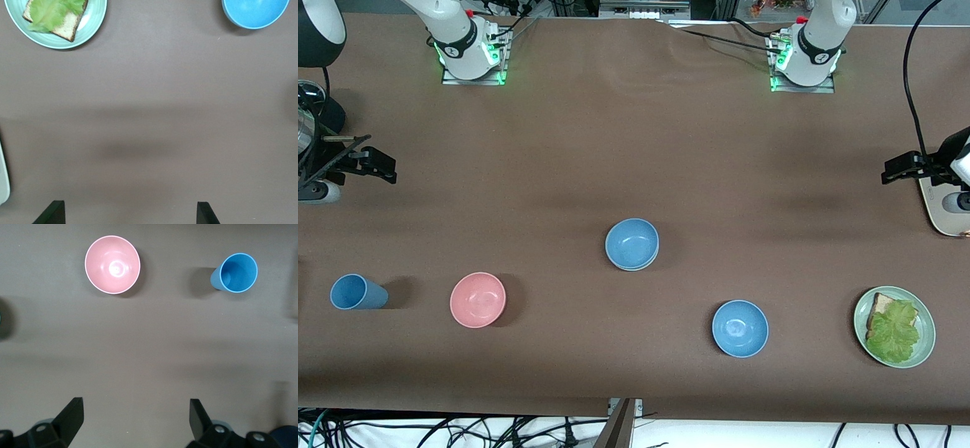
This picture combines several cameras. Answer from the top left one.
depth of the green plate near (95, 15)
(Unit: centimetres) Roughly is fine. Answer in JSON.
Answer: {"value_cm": 46}
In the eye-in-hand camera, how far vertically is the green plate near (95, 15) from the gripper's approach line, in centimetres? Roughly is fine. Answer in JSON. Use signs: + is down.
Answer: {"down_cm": -25}
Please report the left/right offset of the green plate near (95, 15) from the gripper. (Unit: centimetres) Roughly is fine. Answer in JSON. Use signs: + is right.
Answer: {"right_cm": -9}
